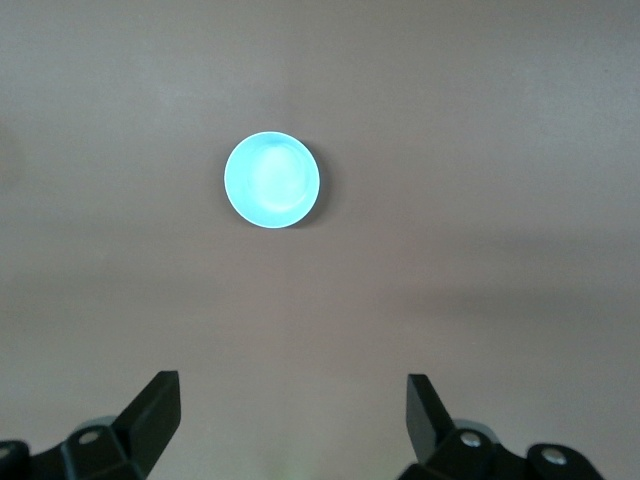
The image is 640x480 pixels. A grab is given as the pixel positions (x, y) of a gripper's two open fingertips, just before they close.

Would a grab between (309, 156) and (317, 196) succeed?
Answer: No

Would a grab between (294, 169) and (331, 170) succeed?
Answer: Yes

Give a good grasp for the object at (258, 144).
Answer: [[219, 172], [263, 178]]

